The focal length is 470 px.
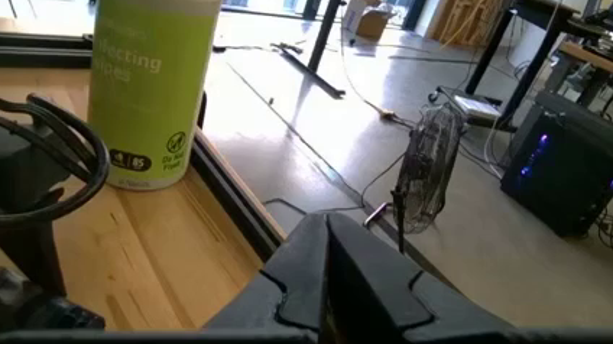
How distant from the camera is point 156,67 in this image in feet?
1.288

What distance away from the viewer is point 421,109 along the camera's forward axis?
3504mm

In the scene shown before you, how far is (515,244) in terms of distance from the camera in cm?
229.7

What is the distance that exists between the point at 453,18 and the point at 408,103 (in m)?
2.255

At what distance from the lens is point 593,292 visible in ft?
7.093

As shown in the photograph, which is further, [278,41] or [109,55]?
[278,41]

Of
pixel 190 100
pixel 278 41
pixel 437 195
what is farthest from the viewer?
pixel 278 41

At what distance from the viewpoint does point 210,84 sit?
9.135ft

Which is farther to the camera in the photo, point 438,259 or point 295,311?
point 438,259

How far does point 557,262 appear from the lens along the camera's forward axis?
7.479ft

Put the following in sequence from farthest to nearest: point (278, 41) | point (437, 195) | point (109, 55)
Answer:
point (278, 41) > point (437, 195) > point (109, 55)

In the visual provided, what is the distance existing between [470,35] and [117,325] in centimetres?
576.7

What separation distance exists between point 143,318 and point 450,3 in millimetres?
5430

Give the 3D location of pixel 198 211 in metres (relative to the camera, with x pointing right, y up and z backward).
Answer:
(-0.107, -0.039, -0.463)

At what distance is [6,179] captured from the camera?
234 millimetres

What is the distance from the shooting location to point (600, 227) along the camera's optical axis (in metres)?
2.680

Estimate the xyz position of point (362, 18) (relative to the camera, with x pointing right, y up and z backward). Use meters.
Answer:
(0.515, 1.433, -4.307)

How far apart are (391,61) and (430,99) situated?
0.812m

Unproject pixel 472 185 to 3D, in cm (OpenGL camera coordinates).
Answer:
(93.9, -7.6, -270.8)

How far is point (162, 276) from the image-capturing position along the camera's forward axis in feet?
1.253

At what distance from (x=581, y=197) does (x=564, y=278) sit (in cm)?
49.0

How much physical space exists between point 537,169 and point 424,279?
2.814 metres

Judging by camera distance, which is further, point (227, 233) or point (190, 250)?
point (227, 233)
